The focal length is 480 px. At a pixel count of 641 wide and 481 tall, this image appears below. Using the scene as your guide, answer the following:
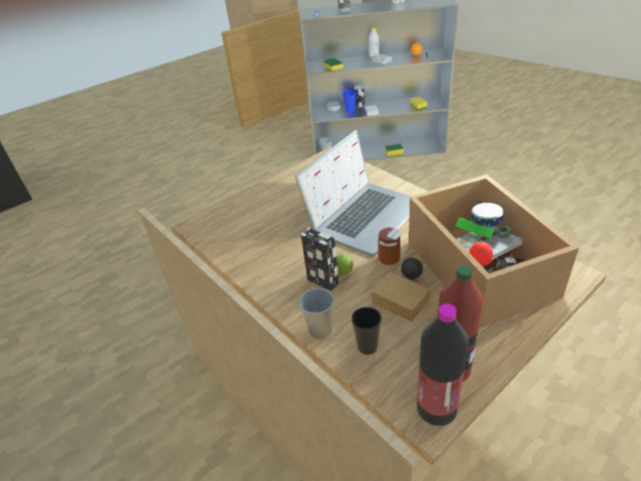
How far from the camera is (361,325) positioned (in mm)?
1190

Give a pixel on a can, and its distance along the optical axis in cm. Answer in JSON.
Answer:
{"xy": [486, 215], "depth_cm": 132.9}

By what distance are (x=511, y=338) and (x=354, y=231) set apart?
58.0 cm

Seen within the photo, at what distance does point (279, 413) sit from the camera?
142.7 cm

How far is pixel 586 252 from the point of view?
230.2 cm

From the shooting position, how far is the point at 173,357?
2.037 metres

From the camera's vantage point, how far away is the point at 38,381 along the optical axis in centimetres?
200.6

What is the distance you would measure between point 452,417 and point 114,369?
1513mm

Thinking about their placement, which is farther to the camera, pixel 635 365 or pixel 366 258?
pixel 635 365

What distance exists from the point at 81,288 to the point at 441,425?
201.9 cm

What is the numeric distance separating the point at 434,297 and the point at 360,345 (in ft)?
0.906

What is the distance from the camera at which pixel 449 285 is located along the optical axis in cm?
96.8

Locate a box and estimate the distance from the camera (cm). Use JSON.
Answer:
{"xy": [320, 259], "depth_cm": 130.9}

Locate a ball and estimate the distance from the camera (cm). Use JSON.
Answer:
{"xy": [411, 268], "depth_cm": 133.1}

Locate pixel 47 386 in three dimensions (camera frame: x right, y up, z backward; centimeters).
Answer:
(-110.2, -58.8, -198.3)

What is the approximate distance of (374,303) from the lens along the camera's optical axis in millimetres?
1308

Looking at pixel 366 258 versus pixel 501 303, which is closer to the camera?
pixel 501 303

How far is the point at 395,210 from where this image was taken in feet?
5.301

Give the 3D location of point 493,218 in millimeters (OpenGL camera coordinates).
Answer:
(476, 61, -1319)

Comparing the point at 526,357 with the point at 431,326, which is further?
the point at 526,357
